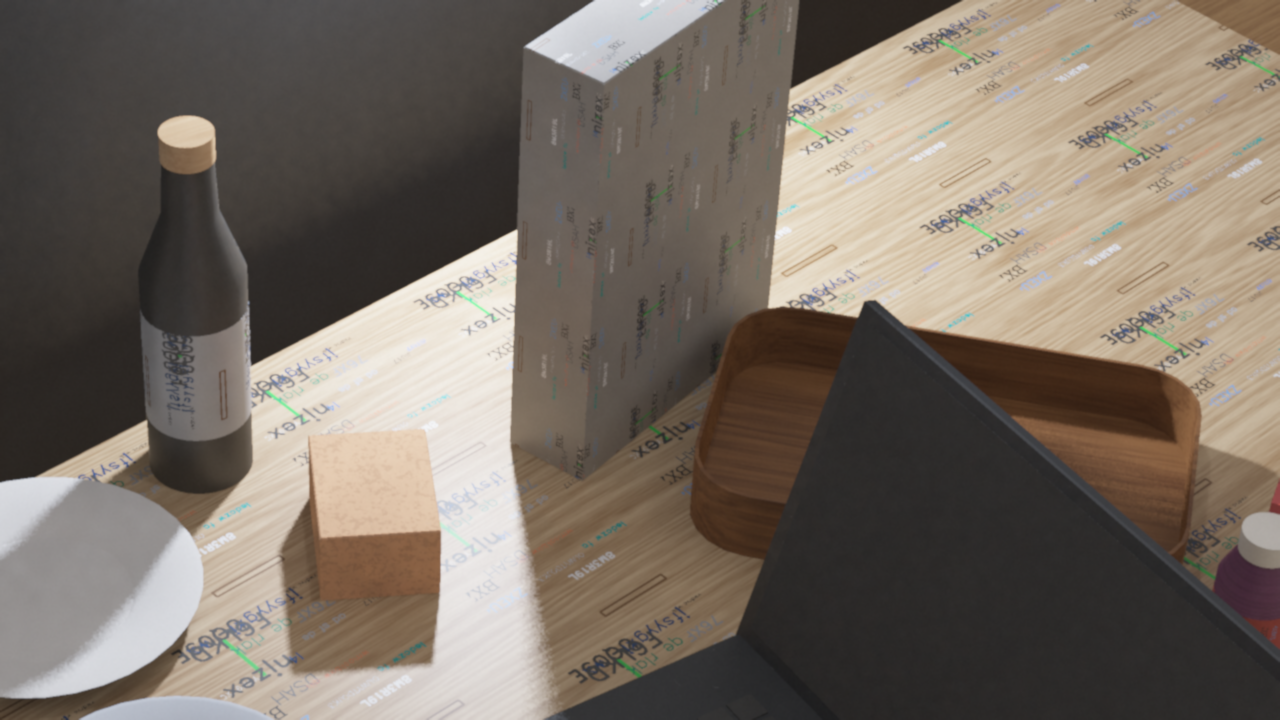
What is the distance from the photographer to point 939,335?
1865mm

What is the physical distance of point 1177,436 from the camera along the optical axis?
1856 millimetres

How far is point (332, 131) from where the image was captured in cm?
192.9

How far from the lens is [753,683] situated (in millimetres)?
1667

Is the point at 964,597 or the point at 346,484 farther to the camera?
the point at 346,484

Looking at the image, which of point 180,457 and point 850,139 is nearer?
point 180,457

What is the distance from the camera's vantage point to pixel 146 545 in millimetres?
1729

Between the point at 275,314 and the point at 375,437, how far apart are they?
0.25m

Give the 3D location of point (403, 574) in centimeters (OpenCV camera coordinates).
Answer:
(-13.1, 11.8, 171.3)

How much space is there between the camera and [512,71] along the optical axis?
202.7 centimetres

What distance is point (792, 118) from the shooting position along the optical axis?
211.5cm

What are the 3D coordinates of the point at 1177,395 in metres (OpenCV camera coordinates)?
(0.320, 0.021, 1.844)

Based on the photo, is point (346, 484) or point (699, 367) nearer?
point (346, 484)

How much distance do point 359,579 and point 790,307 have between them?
0.33 meters

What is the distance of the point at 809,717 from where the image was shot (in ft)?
5.41

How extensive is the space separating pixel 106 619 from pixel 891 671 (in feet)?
1.41

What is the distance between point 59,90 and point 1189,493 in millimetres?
679

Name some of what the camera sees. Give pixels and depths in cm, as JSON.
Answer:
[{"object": "bottle", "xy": [195, 324], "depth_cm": 170.4}]
